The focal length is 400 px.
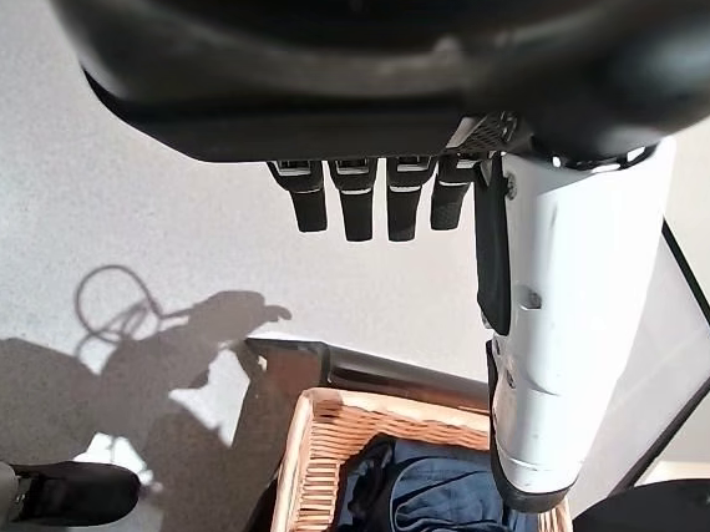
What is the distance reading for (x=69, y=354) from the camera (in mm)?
480

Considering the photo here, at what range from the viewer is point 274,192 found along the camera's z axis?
0.663m

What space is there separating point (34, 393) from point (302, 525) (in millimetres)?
368

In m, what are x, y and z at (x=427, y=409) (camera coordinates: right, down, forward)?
(0.053, 0.104, 0.288)

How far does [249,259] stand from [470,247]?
1.487ft

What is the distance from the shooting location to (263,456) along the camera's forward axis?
53.2cm

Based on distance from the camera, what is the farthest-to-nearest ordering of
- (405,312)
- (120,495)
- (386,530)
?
1. (405,312)
2. (120,495)
3. (386,530)

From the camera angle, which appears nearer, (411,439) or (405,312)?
(411,439)

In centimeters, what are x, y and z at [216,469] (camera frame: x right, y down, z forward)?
(-17.0, 25.0, 50.5)

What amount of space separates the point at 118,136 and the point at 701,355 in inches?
58.99

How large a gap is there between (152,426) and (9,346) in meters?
0.174

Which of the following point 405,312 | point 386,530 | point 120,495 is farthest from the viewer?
point 405,312

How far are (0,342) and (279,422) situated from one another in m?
0.326

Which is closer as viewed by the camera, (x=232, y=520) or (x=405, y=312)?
(x=232, y=520)

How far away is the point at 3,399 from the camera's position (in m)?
0.444

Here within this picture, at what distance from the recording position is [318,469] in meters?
0.281

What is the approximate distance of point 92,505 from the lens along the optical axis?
16.63 inches

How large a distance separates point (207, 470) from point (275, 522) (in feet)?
1.099

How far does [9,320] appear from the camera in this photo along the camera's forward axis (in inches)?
18.37

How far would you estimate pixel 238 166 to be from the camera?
649 millimetres

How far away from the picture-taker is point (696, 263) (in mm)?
1149

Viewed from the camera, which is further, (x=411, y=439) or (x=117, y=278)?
(x=117, y=278)

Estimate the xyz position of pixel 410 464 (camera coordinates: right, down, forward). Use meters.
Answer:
(0.035, 0.124, 0.248)
